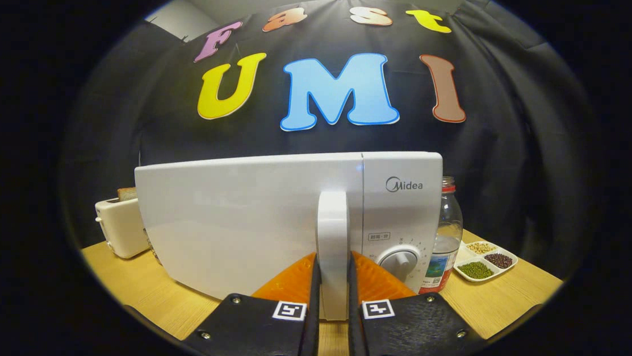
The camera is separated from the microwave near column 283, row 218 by fifteen centimetres.
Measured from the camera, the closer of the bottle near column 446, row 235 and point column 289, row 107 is the bottle near column 446, row 235.
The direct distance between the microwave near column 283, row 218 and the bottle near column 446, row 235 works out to eighteen centimetres.
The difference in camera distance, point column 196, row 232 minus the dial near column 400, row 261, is three centimetres.
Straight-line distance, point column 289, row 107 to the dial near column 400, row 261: fifty-three centimetres.
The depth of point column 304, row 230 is fifteen centimetres.
